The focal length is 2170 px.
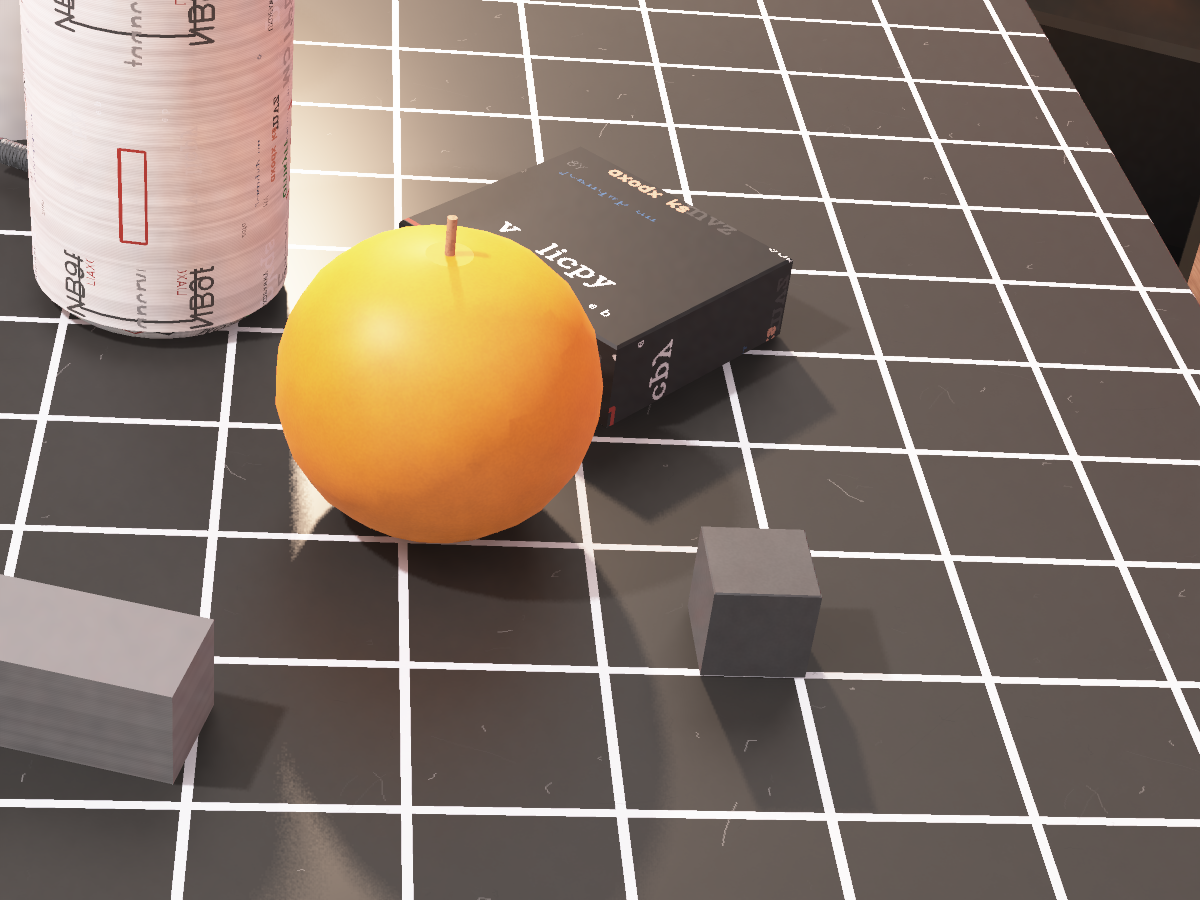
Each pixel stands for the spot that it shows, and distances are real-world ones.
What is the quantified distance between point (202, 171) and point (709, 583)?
18.4cm

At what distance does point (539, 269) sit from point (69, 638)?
14.6cm

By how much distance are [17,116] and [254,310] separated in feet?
0.435

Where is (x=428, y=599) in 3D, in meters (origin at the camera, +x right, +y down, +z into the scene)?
(-0.043, 0.037, 0.539)

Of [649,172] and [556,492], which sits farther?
[649,172]

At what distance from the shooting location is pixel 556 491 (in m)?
0.541

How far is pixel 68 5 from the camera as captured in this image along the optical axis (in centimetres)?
55.8

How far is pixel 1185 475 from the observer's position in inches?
24.37

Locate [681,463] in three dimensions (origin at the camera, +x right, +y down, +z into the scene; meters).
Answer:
(0.022, 0.004, 0.597)

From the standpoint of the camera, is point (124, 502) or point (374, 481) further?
point (124, 502)

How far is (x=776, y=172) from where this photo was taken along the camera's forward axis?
2.434 ft

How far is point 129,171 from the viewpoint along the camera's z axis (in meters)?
0.581

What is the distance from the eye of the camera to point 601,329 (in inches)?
23.51

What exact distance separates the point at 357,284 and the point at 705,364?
142 millimetres

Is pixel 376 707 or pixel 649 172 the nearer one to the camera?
pixel 376 707

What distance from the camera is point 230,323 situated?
622 millimetres

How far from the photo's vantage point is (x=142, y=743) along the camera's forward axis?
473 mm

